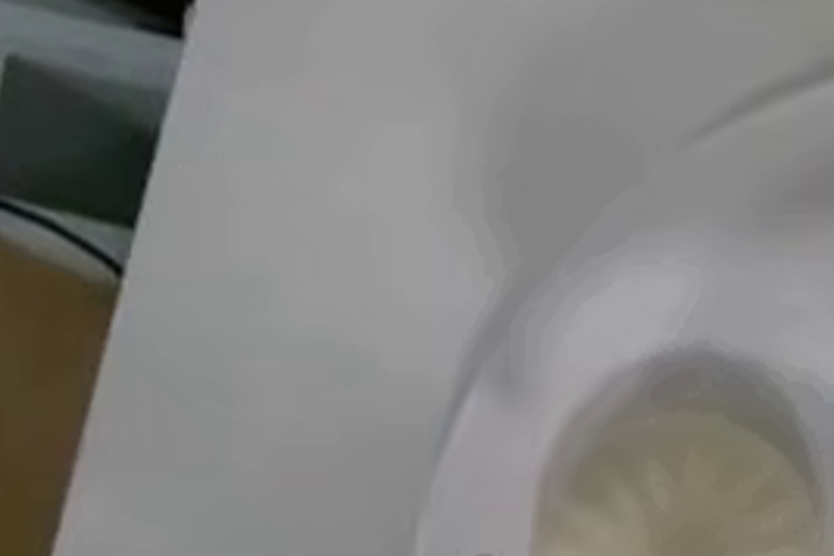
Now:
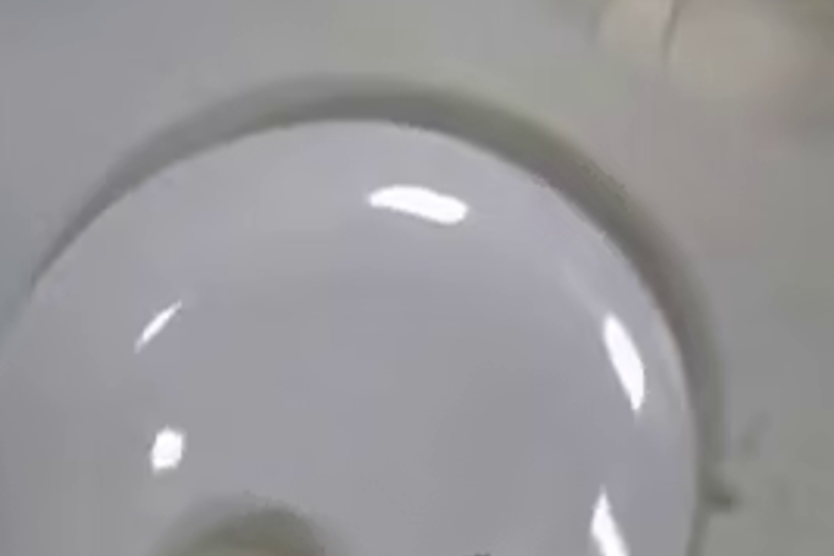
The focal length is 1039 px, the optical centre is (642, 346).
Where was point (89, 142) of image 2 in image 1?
[493, 205]
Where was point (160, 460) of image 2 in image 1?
out of view
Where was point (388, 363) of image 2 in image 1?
out of view
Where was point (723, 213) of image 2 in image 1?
out of view
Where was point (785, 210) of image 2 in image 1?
out of view
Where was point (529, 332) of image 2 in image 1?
out of view
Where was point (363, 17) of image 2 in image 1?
out of view
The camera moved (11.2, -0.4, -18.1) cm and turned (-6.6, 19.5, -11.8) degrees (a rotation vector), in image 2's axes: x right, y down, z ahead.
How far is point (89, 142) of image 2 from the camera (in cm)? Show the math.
Same point in image 1: (493, 205)
Lens distortion: small
Corrected for the turn = (493, 205) rotated by (6.6, -19.5, 11.8) degrees = (143, -15)
Shift in y = -15 - 142 = -157 px
Pixels from centre = -15 - 346 = -361 px
Depth = (focal length * move down - pixels from centre * move ahead) / shift = (1039 * (-0.4) - (-361) * (-18.1)) / (-157) = (-415.6 - 6534.1) / (-157) = -6949.7 / (-157) = 44.3 cm
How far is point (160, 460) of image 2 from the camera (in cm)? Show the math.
Same point in image 1: out of view, so can't triangulate
Depth by eye: about 45.7 cm
